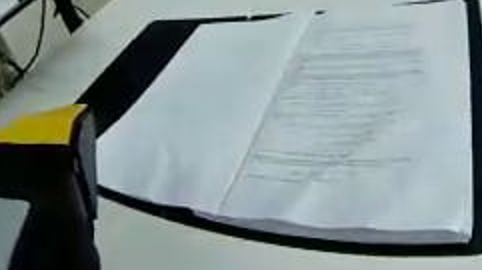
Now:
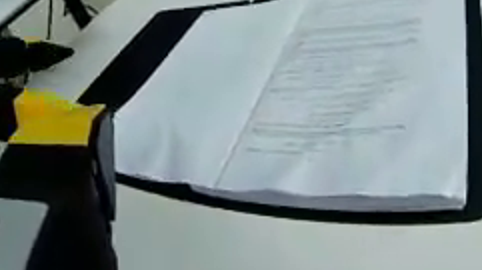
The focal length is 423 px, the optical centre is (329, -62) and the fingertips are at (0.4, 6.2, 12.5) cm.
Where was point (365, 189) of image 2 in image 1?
[372, 222]
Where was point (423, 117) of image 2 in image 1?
[429, 150]
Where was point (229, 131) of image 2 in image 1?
[230, 155]
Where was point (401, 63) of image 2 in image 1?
[405, 94]
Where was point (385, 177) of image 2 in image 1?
[392, 210]
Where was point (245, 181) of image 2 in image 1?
[248, 208]
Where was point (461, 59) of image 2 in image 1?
[465, 93]
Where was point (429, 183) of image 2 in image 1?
[436, 217]
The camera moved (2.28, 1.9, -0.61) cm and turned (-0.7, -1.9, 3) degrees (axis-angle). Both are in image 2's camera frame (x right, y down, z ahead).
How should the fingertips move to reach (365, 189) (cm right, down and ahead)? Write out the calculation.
In image 1: (372, 222)
Lens distortion: too large to triangulate
Estimated depth: about 24.1 cm
Right of the camera: about 2.4 cm
Down from the camera: about 16.3 cm
Offset = (right, down, depth) - fingertips = (2.4, 16.3, 24.1) - (0.4, 6.2, 12.5) = (2.0, 10.1, 11.6) cm
Between the fingers? no
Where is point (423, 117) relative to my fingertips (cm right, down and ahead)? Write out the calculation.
In image 1: (429, 150)
Lens distortion: too large to triangulate
Estimated depth: about 28.7 cm
Right of the camera: about 6.9 cm
Down from the camera: about 13.1 cm
Offset = (right, down, depth) - fingertips = (6.9, 13.1, 28.7) - (0.4, 6.2, 12.5) = (6.5, 6.9, 16.2) cm
Between the fingers? no
